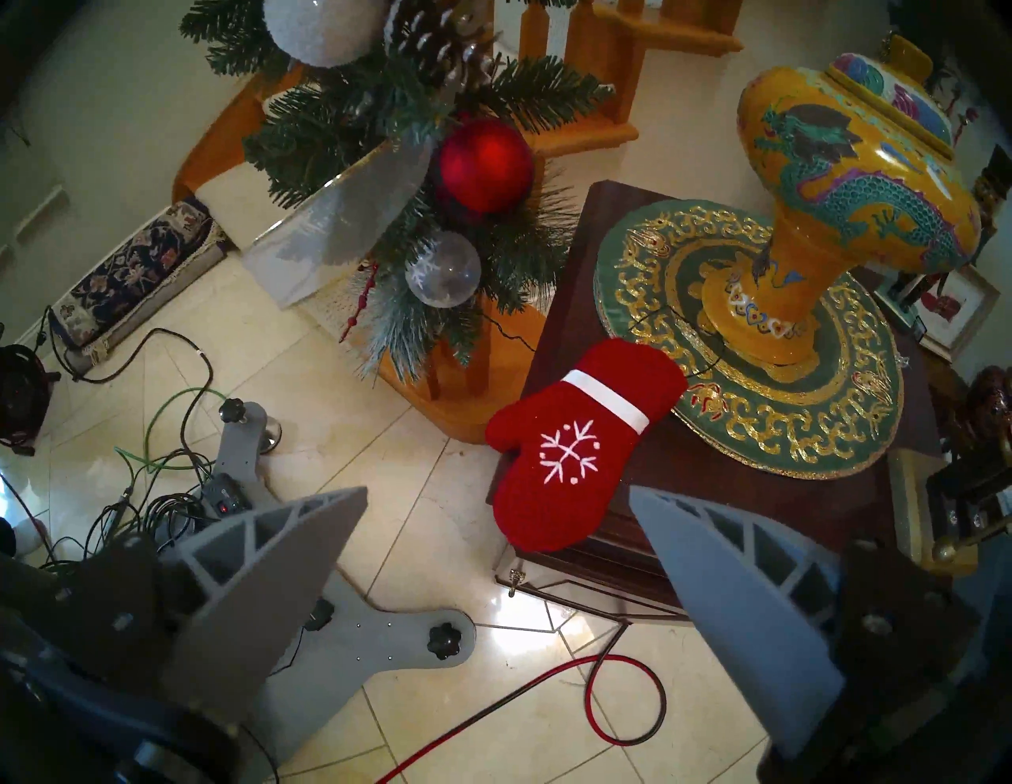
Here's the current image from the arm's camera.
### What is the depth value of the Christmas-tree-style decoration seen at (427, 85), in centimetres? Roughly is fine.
Its depth is about 18 centimetres.

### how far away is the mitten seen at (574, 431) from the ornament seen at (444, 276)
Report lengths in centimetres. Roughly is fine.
~24 centimetres

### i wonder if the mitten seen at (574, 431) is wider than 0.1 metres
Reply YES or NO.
NO

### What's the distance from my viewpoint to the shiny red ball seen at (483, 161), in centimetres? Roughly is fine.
That's 26 centimetres.

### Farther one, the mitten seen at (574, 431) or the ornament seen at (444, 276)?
The ornament is deeper.

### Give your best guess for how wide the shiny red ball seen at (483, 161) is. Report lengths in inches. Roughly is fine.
Around 3 inches, I'd say.

